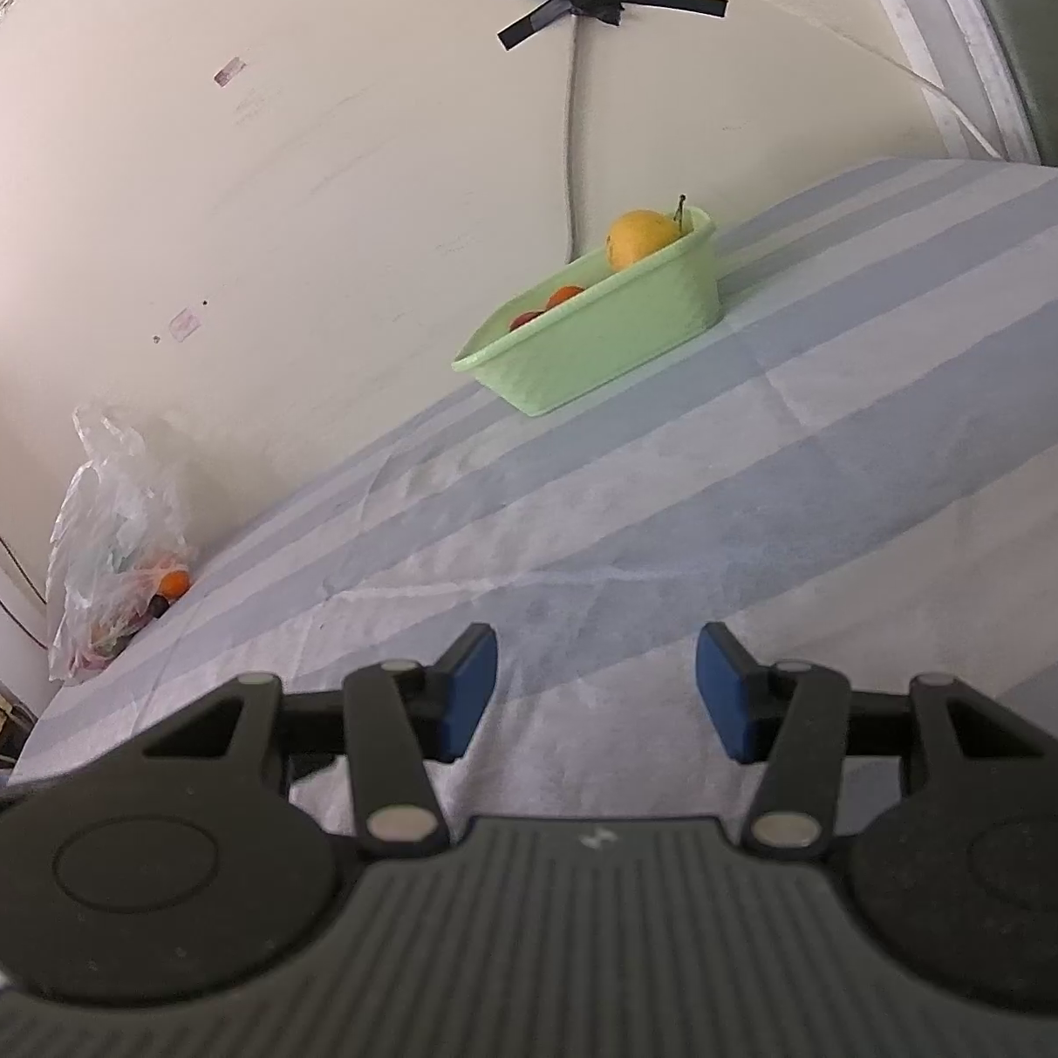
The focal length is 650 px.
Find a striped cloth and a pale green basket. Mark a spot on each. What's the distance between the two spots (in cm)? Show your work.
Striped cloth: pixel (989, 422), depth ≈ 17.3 cm
Pale green basket: pixel (631, 316), depth ≈ 33.9 cm
Difference in the image plane ≈ 12.5 cm
Depth difference = 33.9 − 17.3 = 16.6 cm
Total distance = √(difference in the image plane² + depth difference²) = √(12.5² + 16.6²) = 20.8 cm
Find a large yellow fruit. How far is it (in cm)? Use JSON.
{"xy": [640, 233], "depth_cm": 40.7}
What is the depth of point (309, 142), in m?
0.480
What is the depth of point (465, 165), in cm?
50.6
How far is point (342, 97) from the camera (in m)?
0.463
